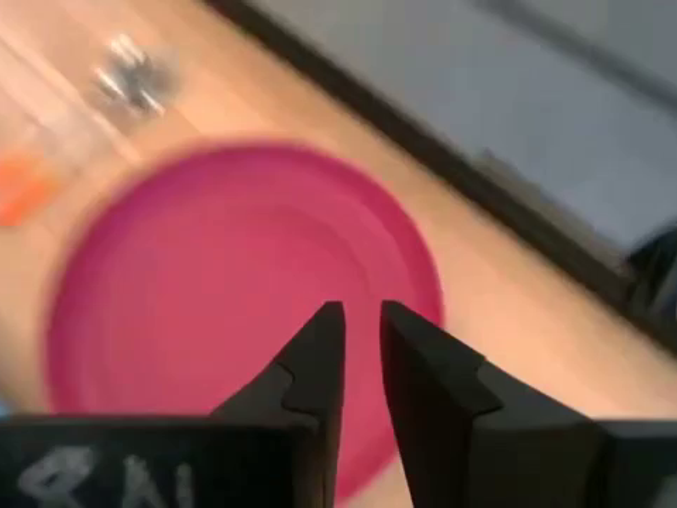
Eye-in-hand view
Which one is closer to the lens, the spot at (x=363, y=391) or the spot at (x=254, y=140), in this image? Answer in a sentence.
I'd say the spot at (x=363, y=391).
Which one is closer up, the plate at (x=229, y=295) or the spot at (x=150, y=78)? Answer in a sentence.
The plate at (x=229, y=295) is nearer.
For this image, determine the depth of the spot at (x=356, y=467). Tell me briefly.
Looks like 27.2 centimetres.
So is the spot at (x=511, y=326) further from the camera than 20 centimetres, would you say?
Yes.
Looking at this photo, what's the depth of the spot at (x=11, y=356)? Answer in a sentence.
Its depth is about 28.4 centimetres.
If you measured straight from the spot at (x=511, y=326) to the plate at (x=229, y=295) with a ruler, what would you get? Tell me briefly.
Estimated: 19.4 centimetres.
